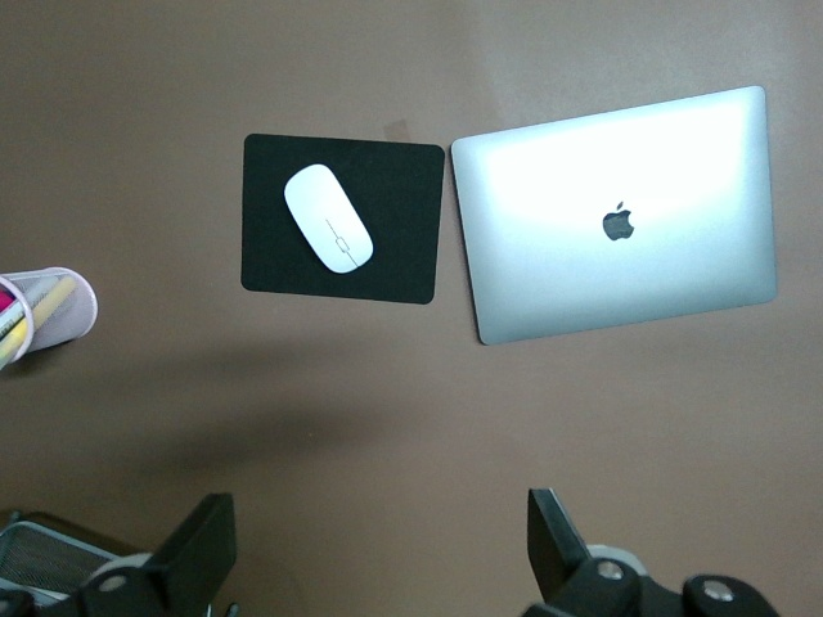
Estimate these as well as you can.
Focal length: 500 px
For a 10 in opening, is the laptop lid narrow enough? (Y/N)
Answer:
Y
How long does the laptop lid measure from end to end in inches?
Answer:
11.9 in
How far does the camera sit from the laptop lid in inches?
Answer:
19.5 in
